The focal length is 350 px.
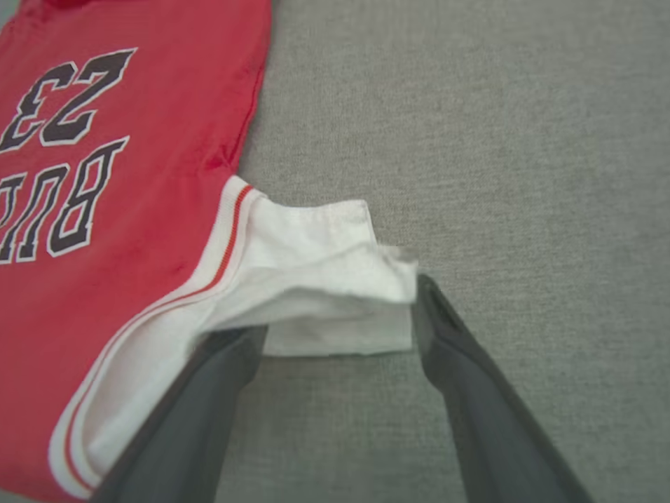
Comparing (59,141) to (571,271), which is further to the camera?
(59,141)

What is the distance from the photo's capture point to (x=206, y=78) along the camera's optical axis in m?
0.192

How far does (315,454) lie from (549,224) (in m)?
0.120

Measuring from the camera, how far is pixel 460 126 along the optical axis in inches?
5.99

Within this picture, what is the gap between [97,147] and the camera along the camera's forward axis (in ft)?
0.623

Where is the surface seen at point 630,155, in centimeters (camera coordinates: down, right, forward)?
(-3.8, 11.6, 13.3)

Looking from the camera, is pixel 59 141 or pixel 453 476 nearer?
pixel 453 476

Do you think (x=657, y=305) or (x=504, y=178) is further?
(x=504, y=178)

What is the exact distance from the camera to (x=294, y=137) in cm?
16.8

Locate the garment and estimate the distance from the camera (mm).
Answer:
[55, 280], 158 mm

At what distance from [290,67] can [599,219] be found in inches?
6.46

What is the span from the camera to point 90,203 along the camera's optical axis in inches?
6.88

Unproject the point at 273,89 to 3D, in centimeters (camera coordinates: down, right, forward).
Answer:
(-8.8, -3.3, 18.4)

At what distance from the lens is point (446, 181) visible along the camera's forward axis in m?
0.144

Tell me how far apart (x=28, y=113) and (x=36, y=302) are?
15.5 centimetres

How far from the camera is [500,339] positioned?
0.119 metres

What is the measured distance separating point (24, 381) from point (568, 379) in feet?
0.684

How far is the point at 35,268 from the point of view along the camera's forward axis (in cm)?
16.6
